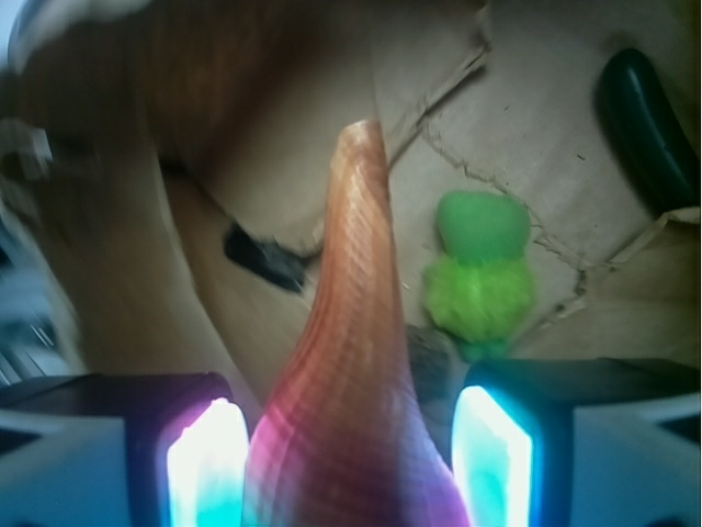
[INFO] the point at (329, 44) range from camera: 0.168 m
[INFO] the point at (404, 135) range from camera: 0.163 m
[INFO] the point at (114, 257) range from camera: 0.112 m
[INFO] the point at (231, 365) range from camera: 0.134 m
